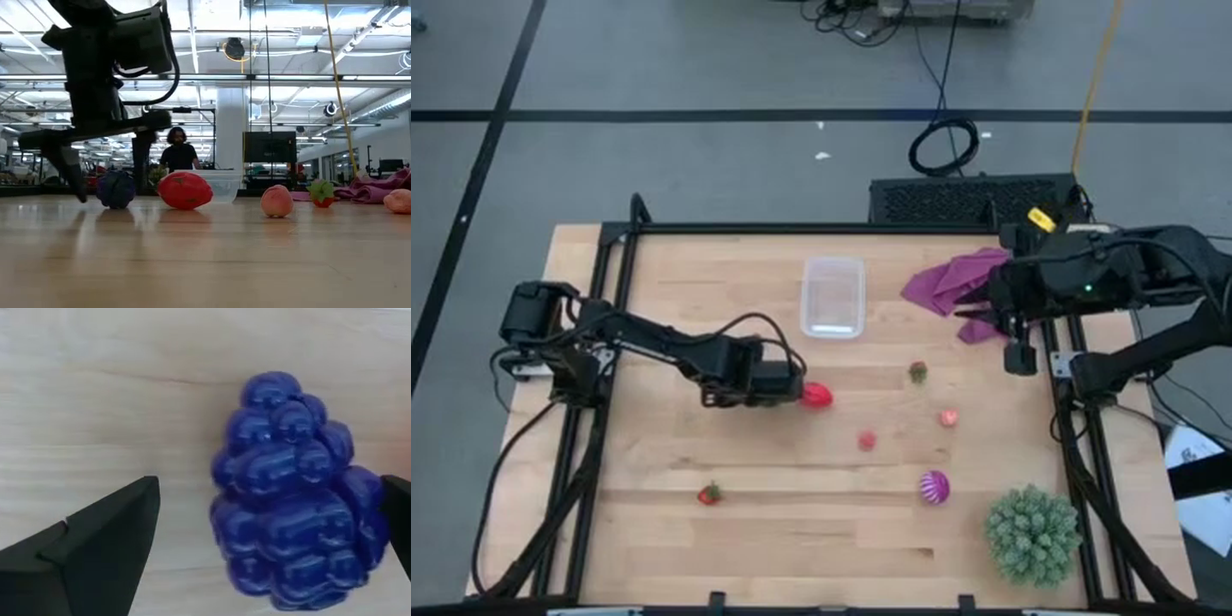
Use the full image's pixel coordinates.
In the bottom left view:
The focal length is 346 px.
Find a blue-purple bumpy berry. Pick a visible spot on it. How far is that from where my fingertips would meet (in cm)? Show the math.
Where the fingertips would meet: pixel (272, 494), depth ≈ 11.0 cm
Blue-purple bumpy berry: pixel (297, 500), depth ≈ 8.7 cm
Ahead = object depth − fingertip depth = 8.7 − 11.0 = -2.3 cm
Right of the fingertips ≈ 0.4 cm
Down from the fingertips ≈ -0.2 cm
Total distance = √(ahead² + right² + down²) = √((-2.3)² + 0.4² + (-0.2)²) = 2.3 cm
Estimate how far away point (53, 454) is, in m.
0.109
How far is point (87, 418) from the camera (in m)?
0.109
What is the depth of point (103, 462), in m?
0.112
